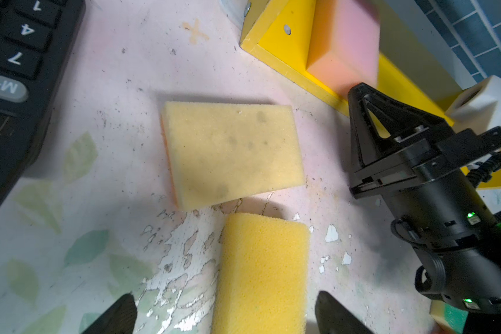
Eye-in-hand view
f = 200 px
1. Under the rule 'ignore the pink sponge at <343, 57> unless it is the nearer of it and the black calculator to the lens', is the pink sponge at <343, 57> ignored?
Yes.
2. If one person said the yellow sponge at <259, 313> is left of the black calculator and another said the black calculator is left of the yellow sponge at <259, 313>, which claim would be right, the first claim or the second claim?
The second claim.
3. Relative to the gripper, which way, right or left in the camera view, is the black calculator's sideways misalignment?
Left.
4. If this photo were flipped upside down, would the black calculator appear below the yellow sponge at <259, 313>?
Yes.
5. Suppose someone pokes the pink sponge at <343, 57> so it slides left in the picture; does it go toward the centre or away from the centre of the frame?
Toward the centre.
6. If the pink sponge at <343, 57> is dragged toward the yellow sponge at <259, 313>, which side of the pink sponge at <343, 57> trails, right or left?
Right.
